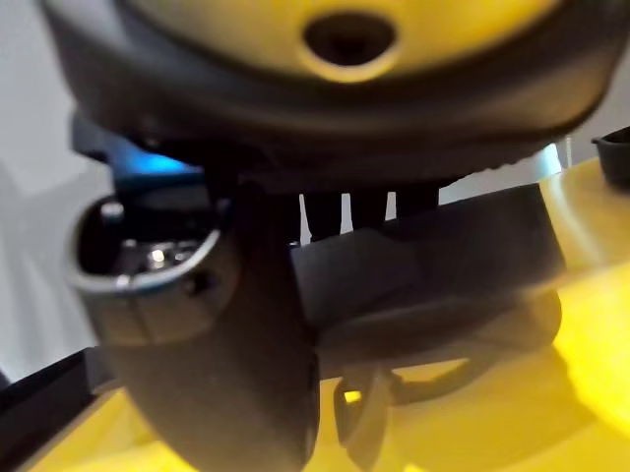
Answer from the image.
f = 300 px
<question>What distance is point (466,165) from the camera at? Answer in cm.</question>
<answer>6.3</answer>
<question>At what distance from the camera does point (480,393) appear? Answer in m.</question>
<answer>0.124</answer>
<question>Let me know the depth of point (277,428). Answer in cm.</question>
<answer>6.9</answer>
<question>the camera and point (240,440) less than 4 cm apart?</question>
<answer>no</answer>
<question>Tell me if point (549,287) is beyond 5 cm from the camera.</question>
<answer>yes</answer>
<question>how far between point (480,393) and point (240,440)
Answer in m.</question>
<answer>0.105</answer>
